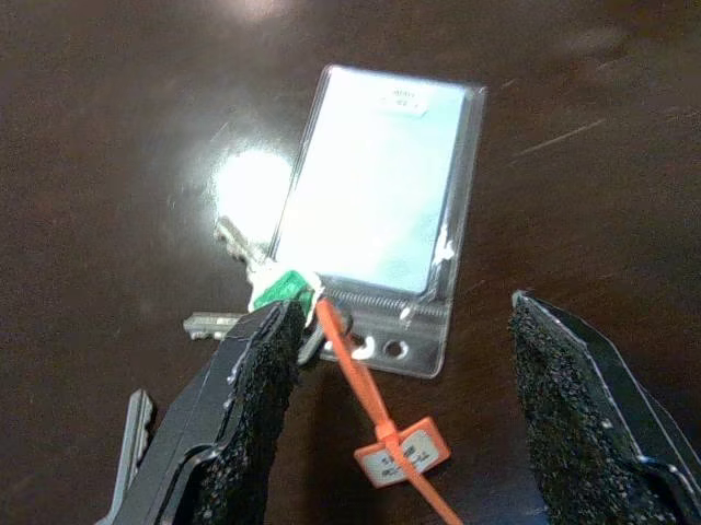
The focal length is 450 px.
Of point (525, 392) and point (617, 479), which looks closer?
point (617, 479)

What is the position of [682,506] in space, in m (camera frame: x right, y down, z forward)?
(0.048, 0.036, 0.066)

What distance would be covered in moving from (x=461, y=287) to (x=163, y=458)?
0.326 ft

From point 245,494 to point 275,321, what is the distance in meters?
0.034

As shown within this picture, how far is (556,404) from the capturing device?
84 millimetres

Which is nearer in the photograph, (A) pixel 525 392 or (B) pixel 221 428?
(B) pixel 221 428

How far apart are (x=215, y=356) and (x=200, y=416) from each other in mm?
15

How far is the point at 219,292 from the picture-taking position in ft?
0.486

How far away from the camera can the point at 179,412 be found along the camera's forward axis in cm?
7.3

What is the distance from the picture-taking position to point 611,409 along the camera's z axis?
0.071m

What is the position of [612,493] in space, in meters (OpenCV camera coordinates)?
(0.039, 0.035, 0.067)

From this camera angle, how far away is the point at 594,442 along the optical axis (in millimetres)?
72

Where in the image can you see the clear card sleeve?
[378, 197]

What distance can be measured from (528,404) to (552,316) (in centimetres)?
2.0

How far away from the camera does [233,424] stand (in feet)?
0.231

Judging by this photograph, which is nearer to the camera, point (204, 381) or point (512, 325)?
point (204, 381)

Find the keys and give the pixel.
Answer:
(266,283)

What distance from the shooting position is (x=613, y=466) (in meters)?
0.067

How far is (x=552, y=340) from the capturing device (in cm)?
8.9
